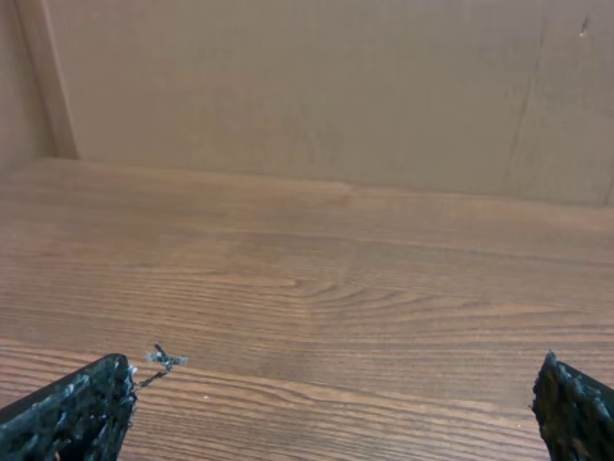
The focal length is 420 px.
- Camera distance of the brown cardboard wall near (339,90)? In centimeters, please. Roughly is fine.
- I'd estimate 57cm.
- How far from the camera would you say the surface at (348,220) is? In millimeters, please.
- Looks like 518mm.
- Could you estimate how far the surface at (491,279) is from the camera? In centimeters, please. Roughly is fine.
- The camera is 41cm from the surface at (491,279).
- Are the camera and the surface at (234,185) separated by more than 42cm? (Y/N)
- Y.
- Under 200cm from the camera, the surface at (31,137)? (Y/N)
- Y.
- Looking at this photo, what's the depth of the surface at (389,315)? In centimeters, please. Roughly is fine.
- Roughly 37cm.
